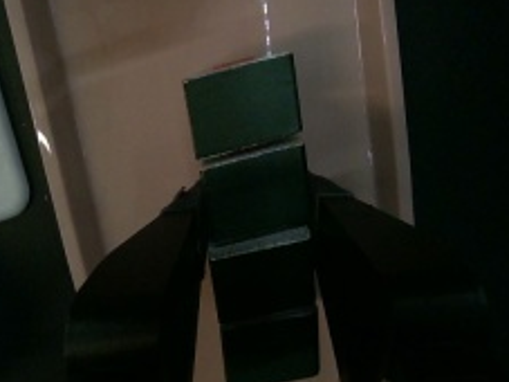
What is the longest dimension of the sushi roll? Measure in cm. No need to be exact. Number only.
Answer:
3
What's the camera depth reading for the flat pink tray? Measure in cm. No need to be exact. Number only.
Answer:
15
